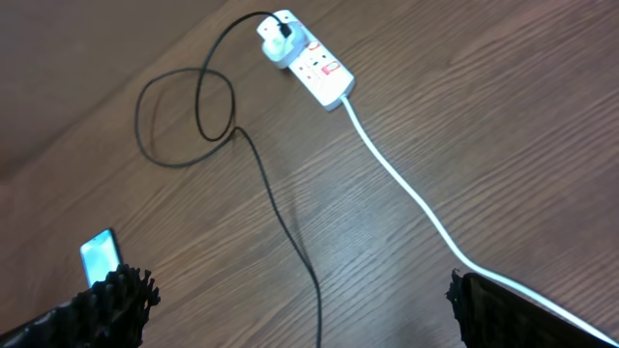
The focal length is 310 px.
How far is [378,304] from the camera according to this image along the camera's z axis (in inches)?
16.72

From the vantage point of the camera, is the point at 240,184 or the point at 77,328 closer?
the point at 77,328

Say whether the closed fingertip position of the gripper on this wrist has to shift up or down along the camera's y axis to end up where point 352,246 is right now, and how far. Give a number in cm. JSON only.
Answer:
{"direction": "down", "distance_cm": 7.1}

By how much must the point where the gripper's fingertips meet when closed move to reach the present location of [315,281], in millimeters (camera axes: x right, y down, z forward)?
(13, 124, 361)

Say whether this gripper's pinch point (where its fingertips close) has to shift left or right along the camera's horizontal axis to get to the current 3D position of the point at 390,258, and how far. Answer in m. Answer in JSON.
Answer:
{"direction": "right", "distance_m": 0.115}

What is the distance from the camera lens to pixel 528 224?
0.395 meters

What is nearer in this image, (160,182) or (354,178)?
(354,178)

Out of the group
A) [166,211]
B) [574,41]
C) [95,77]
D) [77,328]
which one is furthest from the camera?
[95,77]

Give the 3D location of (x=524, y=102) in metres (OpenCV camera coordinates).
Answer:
(0.298, -0.095, 0.426)

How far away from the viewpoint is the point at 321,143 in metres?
0.497

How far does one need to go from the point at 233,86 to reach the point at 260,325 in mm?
402

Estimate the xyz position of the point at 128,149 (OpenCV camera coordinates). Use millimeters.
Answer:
(-349, -45, 609)

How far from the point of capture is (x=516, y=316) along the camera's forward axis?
7.0cm

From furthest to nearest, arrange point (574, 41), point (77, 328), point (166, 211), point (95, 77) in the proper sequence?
point (95, 77)
point (166, 211)
point (574, 41)
point (77, 328)

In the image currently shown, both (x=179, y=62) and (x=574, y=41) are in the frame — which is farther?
(x=179, y=62)

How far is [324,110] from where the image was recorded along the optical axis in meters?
0.507

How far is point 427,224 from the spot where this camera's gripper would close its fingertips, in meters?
0.374

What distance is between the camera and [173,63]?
62.2 centimetres

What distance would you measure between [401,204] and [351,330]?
0.611 feet

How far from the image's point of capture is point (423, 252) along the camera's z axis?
0.423 metres

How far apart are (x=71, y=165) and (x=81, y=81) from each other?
0.176 metres

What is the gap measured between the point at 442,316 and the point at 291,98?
1.284 feet

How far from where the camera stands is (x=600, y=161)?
387mm

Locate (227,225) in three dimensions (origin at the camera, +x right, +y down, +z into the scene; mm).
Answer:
(-129, 87, 514)

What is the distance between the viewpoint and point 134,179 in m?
0.588

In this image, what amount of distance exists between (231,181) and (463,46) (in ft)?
1.374

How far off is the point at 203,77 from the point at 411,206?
0.438 metres
